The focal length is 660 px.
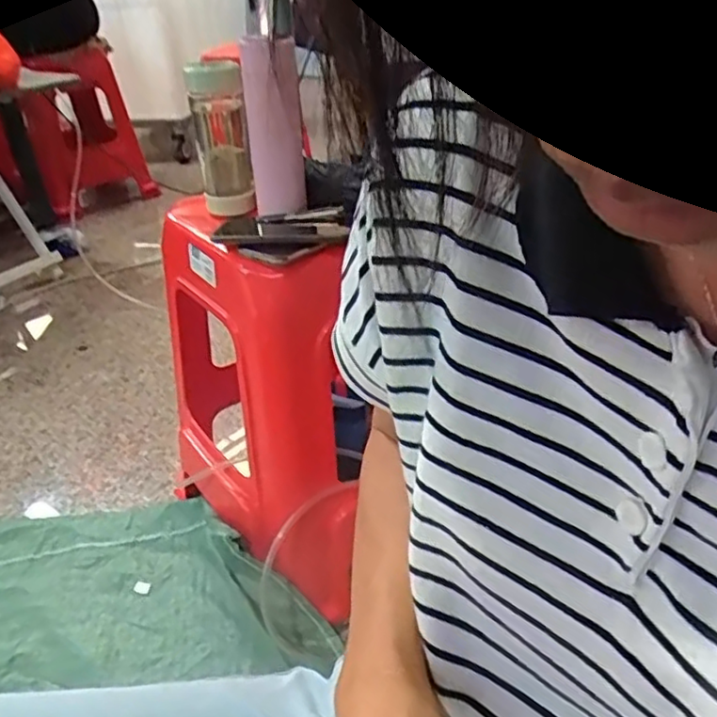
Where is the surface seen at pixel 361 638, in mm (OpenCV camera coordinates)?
(2, 138, 327)

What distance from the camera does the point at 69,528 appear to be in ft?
3.40

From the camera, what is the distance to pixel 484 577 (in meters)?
0.28

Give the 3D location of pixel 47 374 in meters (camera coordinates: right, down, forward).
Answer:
(-0.640, 0.032, 1.360)

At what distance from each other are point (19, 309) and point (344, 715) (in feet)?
5.14

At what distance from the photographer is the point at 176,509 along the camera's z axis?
1.02m

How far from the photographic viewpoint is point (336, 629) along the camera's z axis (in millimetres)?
880

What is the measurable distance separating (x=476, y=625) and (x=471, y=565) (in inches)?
1.19

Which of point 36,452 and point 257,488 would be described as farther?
point 36,452

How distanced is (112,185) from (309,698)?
1.93 m

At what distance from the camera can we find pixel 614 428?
0.23 m

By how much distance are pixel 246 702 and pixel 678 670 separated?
0.30 meters

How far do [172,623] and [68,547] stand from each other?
0.23 meters

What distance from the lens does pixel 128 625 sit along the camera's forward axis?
34.93 inches

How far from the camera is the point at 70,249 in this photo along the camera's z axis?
1.77m

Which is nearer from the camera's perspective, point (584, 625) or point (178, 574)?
point (584, 625)

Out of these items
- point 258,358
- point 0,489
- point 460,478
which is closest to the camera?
point 460,478

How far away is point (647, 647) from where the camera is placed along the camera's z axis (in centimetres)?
23.6

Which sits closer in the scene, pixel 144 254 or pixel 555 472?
pixel 555 472

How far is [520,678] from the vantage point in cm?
28.4

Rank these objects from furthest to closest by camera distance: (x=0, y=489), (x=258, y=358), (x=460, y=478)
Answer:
(x=0, y=489)
(x=258, y=358)
(x=460, y=478)

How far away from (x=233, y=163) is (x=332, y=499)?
0.42 m

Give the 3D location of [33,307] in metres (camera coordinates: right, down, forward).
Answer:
(-0.810, -0.128, 1.648)
